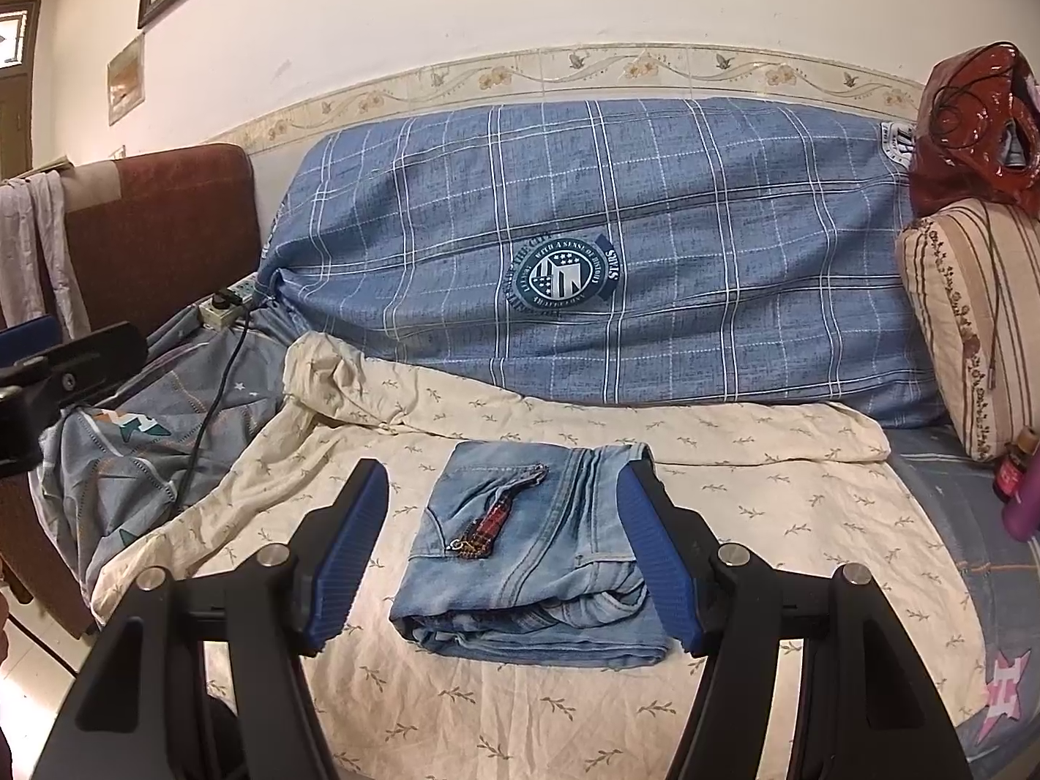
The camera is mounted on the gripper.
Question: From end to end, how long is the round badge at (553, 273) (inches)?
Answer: 6.0 inches.

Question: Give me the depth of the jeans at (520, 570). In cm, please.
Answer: 28.7 centimeters.

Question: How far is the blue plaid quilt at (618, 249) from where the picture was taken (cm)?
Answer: 58.9 centimeters.

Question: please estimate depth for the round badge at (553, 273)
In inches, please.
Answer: 23.6 inches.

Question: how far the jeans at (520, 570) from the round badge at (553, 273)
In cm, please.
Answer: 40.7 centimeters.

